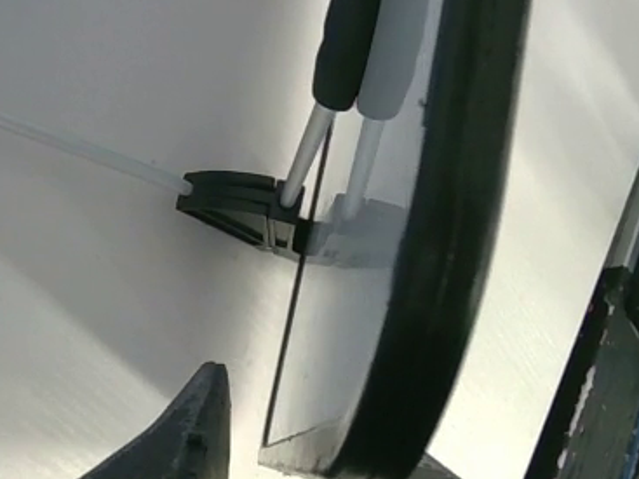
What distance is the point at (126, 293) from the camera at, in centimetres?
Roughly 23.7 cm
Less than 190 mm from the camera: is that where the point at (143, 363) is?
No
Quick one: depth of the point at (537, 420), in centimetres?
Roughly 38.6 cm
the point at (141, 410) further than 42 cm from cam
No
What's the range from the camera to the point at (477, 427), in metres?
Roughly 0.352 m
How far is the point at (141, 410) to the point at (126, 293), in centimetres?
Roughly 3.8 cm
